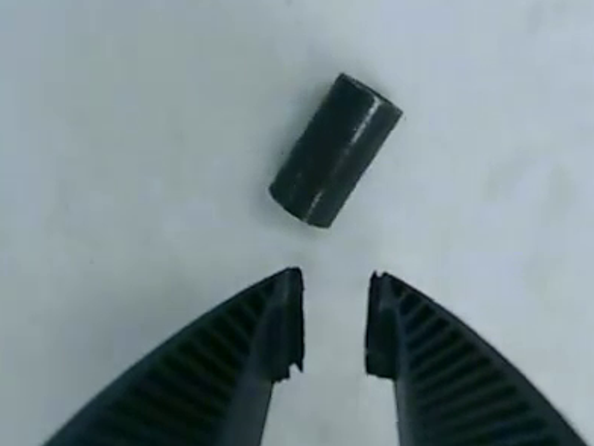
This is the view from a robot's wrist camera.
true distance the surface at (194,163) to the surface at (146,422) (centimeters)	10.7
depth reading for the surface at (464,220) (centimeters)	18.0
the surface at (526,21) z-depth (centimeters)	16.7
